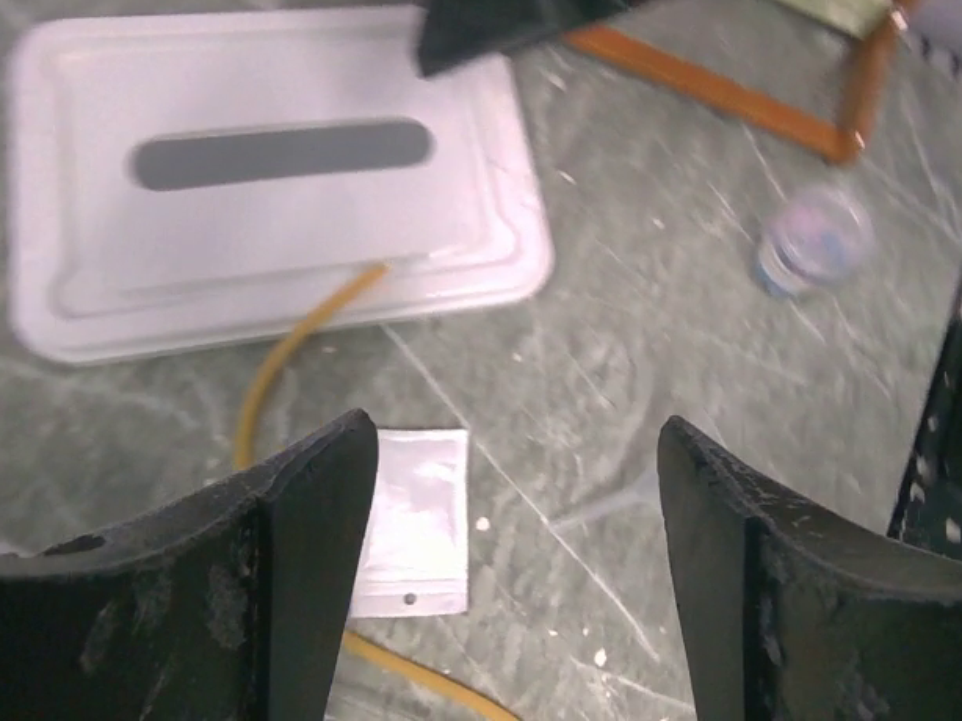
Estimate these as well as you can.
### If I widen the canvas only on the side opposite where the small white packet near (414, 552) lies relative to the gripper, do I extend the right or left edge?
right

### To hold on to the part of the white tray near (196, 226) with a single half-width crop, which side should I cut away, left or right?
right

